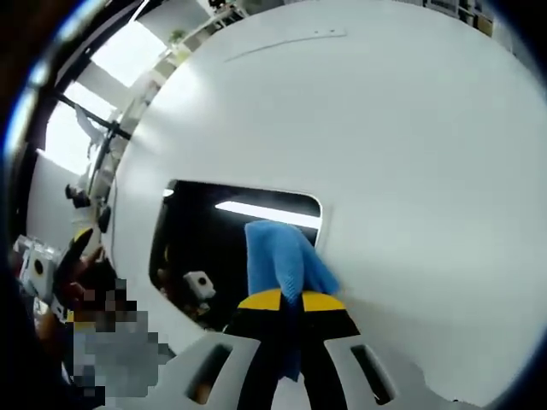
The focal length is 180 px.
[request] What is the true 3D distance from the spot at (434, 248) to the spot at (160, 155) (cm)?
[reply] 42.9cm.
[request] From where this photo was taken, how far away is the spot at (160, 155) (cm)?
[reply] 28.8cm.
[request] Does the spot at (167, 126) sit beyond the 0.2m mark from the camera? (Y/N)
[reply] Y.
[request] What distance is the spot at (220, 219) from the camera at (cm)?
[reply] 17.6cm.
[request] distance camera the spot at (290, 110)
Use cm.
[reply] 18.7cm.
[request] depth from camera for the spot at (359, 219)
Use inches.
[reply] 5.2in.
